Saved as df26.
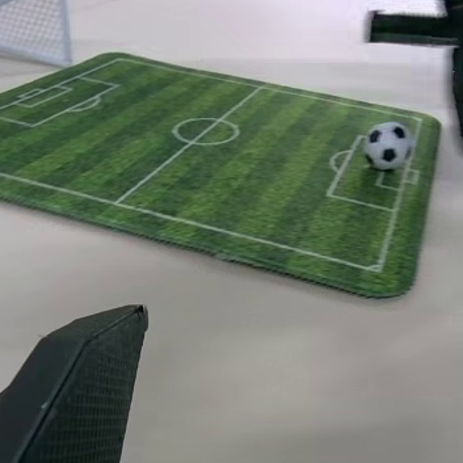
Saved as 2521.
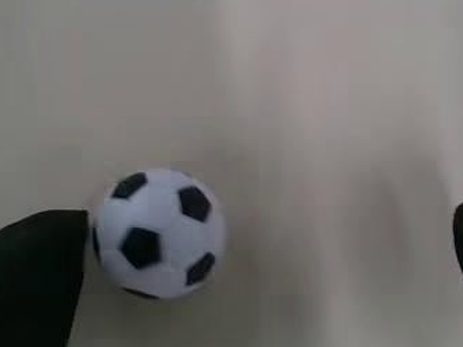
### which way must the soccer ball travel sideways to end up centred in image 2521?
Right.

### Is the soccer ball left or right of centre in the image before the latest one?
Right.

